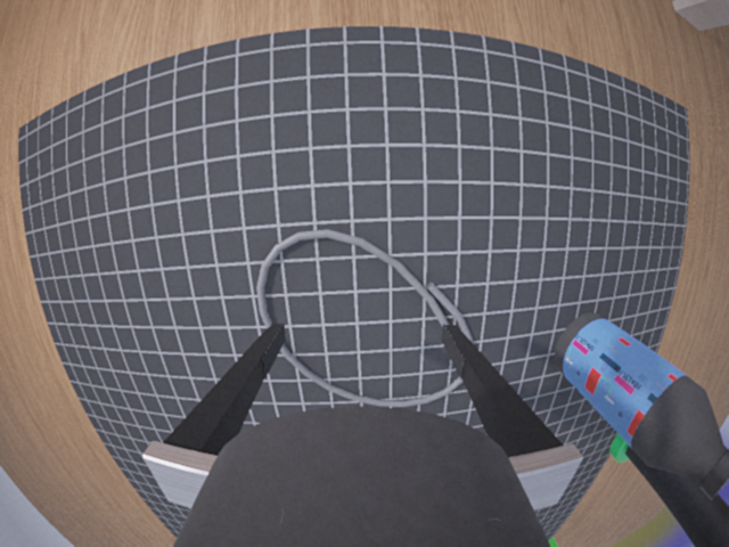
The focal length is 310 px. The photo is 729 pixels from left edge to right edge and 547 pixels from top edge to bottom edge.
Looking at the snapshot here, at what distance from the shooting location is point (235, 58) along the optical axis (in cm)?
15.8

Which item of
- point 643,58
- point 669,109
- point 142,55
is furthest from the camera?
point 643,58

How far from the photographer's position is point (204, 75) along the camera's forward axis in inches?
6.26

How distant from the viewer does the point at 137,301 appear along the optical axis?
0.659 feet

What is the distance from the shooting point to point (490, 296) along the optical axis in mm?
214

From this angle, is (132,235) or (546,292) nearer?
(132,235)

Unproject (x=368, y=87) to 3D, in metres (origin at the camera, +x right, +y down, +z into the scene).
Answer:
(0.002, -0.114, 0.170)

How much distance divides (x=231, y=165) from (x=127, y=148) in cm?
8.9

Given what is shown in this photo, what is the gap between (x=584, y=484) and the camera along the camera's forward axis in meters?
0.32

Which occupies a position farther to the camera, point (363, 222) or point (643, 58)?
point (643, 58)

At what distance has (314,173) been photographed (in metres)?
0.18

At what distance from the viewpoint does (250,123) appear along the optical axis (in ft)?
0.56

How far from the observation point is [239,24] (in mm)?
642

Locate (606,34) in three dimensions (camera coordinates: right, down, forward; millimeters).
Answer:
(883, -870, 659)

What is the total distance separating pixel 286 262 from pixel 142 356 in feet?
0.52

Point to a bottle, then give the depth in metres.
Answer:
[645, 400], 0.129 metres

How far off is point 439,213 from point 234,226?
0.13 m

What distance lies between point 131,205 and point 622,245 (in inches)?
15.57
